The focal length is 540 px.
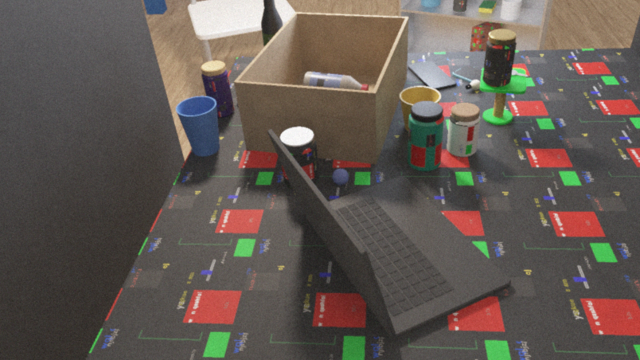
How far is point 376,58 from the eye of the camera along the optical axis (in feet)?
4.691

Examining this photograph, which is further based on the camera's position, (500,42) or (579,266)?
(500,42)

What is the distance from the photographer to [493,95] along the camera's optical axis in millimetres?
1342

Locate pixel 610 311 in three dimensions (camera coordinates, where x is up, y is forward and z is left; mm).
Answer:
(-198, 807, -436)

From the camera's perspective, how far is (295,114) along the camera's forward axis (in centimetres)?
112.9

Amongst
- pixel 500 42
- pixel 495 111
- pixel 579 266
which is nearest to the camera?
pixel 579 266

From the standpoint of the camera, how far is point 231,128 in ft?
4.284

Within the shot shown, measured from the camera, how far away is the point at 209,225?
40.57 inches

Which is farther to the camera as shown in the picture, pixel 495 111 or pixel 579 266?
pixel 495 111

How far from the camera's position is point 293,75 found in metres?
1.450

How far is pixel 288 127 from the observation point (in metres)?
1.156

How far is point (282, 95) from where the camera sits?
1.109m

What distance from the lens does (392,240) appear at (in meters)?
0.942

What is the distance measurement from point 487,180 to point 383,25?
1.708ft

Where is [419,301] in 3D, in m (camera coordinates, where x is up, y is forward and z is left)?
(-0.187, 0.832, -0.154)

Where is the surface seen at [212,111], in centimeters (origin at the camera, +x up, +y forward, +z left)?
(14.6, 116.0, 23.1)

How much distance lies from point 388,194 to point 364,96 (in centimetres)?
19.7

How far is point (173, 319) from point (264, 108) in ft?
1.584

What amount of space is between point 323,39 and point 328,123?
1.353 feet

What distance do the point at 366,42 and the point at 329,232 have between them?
2.428 feet

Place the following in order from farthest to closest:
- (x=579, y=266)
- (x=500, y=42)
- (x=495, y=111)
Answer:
(x=495, y=111) > (x=500, y=42) > (x=579, y=266)

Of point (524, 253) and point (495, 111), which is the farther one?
point (495, 111)

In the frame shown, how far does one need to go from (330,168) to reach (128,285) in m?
0.462
